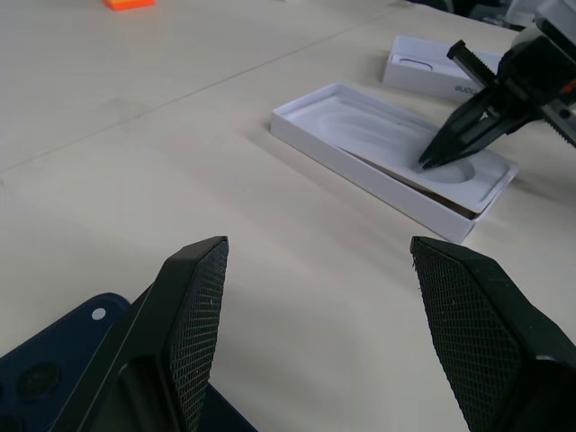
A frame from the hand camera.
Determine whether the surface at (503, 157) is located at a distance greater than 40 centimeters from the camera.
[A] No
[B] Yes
A
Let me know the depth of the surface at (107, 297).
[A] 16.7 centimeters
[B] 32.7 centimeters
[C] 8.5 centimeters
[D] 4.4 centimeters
A
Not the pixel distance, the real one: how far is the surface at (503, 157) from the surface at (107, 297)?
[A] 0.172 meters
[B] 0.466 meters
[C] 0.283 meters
C
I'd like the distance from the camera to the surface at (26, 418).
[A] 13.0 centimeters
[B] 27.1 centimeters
A
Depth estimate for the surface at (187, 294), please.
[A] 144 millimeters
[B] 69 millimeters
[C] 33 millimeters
B
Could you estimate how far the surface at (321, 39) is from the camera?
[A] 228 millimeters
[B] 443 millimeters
B
